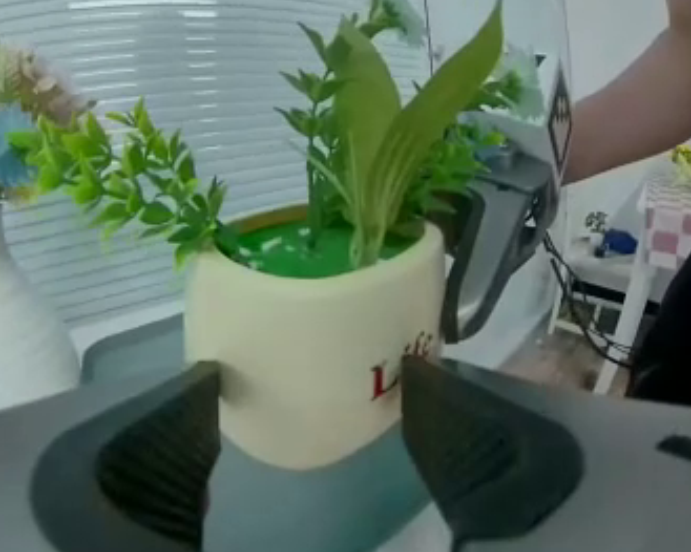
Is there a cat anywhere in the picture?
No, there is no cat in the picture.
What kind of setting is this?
An indoor room beside a window
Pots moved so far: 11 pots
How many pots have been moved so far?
So far, 11 pots have been moved.
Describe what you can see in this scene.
A cream pot holding green artificial-looking plants sits between the dark jaws of a gripper. Window blinds and a white vase with flowers are on the left. On the right, a person's arm, another dark gripper-like part and some furniture are visible.
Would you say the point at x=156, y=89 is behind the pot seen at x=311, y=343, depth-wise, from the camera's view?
Yes.
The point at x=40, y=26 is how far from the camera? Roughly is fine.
20 centimetres.
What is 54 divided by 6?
It is 9
